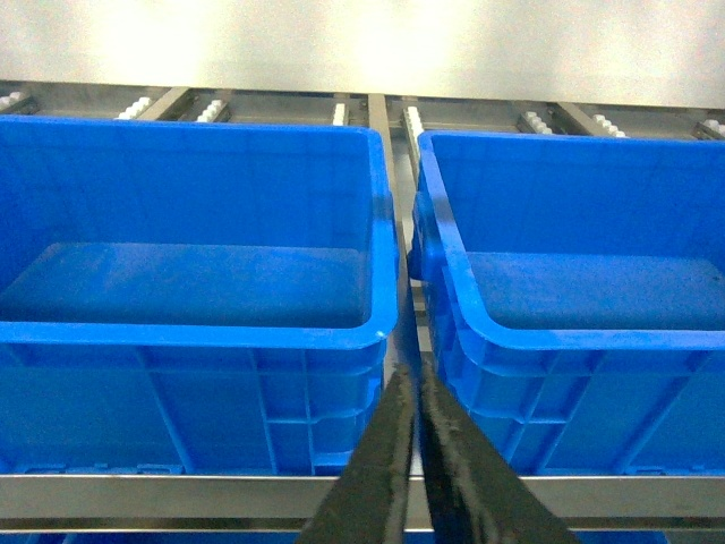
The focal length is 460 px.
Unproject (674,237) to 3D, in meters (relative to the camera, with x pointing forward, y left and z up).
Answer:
(0.580, -0.394, 0.055)

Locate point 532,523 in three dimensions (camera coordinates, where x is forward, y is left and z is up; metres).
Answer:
(0.060, -0.022, -0.033)

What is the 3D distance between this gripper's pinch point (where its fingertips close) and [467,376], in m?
0.20

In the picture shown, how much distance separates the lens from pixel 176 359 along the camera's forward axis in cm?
25.2

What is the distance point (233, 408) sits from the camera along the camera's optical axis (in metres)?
0.28

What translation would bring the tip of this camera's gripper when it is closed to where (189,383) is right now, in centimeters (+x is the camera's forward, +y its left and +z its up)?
(16.5, 11.6, -3.9)

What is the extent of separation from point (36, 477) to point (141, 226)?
1.074 ft

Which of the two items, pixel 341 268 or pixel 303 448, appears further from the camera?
pixel 341 268

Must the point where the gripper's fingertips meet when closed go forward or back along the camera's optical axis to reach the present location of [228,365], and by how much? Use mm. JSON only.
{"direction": "forward", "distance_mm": 154}

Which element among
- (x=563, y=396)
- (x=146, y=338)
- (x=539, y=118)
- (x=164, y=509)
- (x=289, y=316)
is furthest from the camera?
(x=539, y=118)

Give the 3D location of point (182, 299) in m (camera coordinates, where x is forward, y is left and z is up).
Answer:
(0.514, 0.214, -0.023)

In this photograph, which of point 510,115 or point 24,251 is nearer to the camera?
point 24,251

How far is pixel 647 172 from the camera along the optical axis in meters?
0.52

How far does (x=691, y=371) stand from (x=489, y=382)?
0.394ft

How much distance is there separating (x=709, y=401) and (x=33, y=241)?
691mm

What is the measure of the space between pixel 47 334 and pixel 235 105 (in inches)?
38.13

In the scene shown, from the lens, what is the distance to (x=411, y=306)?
47.2 centimetres

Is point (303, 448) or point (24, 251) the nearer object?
point (303, 448)

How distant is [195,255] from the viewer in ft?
1.88

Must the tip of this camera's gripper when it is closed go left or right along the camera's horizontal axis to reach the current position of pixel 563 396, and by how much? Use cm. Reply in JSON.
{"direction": "right", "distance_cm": 11.1}

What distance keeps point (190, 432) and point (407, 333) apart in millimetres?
222

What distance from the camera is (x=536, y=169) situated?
0.51 meters

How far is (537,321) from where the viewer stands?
0.50 metres

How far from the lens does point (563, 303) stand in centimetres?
52.7

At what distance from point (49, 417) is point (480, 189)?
0.46 meters

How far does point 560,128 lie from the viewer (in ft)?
3.35

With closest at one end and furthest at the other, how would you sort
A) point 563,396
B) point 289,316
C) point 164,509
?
point 563,396 → point 164,509 → point 289,316
